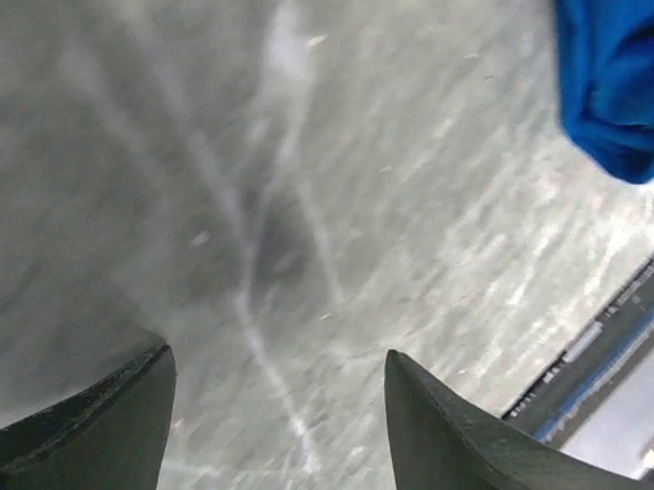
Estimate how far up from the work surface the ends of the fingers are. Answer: 0.8 inches
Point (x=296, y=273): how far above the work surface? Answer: 0.0 inches
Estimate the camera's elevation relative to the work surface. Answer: 4.3 inches
